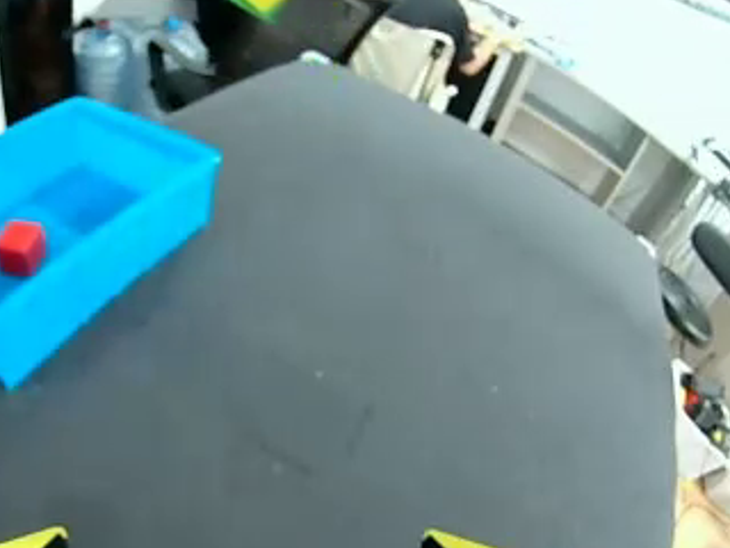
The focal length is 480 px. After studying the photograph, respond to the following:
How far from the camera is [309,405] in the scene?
1.000 ft

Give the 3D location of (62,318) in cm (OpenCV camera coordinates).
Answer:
(-18.7, 2.3, 25.7)

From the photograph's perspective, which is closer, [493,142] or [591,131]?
[493,142]

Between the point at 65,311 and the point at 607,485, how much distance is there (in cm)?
44.5

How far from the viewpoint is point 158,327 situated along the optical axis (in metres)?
0.306

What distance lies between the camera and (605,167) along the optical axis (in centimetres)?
268.9

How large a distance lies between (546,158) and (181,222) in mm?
2861

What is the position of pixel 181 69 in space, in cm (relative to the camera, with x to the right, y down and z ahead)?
(-47.6, -59.9, 121.3)

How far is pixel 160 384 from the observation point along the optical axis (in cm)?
27.5

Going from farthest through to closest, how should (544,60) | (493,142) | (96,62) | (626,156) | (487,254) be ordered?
(626,156) → (544,60) → (96,62) → (493,142) → (487,254)

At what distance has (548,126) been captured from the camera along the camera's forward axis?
8.835 ft

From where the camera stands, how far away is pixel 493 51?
198.0 cm

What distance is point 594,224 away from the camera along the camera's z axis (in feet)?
2.340

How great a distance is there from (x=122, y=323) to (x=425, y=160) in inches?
17.93

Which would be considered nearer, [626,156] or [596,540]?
[596,540]

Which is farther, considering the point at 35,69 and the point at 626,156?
the point at 626,156

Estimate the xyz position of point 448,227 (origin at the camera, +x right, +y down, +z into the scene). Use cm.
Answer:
(9.3, -5.3, 52.9)

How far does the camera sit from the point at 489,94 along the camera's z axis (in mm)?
2251

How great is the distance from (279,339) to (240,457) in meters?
0.098

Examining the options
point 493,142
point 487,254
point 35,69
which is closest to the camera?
point 487,254

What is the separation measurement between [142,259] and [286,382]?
5.41 inches

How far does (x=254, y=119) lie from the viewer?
1.868 ft

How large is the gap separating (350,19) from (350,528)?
48.51 inches
